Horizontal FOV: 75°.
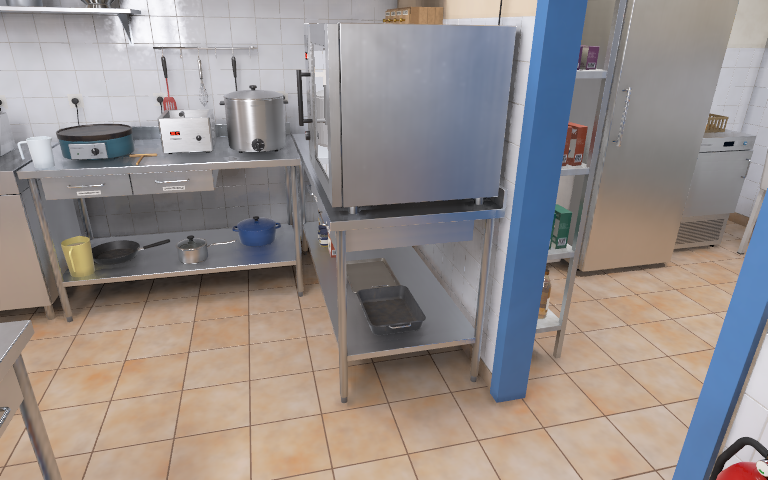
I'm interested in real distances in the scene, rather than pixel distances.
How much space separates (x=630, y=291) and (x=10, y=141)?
149.02 inches

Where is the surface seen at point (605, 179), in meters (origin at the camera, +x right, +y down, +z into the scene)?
(1.393, -0.381, 3.137)

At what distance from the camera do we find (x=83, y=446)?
1978mm

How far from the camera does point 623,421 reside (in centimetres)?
214.8

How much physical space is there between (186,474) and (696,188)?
11.982 feet

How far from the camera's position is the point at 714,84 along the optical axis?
306.8 cm

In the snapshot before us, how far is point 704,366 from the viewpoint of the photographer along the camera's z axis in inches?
98.81

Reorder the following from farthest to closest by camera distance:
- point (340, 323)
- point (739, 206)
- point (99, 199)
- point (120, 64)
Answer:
point (739, 206), point (99, 199), point (120, 64), point (340, 323)

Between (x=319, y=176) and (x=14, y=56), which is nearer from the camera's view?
(x=319, y=176)

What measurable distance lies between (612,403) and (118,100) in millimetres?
3181

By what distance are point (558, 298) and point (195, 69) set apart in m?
2.663

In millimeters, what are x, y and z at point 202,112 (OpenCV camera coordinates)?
(-1091, -766, 2996)

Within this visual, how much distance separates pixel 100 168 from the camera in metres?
2.507

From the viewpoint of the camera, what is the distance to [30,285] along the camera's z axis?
266.0 centimetres

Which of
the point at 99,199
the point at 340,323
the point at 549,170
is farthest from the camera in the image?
the point at 99,199

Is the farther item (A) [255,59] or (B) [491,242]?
(A) [255,59]

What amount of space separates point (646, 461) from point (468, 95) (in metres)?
1.575

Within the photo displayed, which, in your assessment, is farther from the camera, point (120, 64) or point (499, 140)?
point (120, 64)

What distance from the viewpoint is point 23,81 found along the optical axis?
2.873 m

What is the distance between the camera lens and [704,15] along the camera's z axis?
113.04 inches

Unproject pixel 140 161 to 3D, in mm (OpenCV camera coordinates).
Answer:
(-1273, -410, 2607)

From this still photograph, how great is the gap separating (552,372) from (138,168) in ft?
7.613

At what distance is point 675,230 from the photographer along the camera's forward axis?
3.445 metres
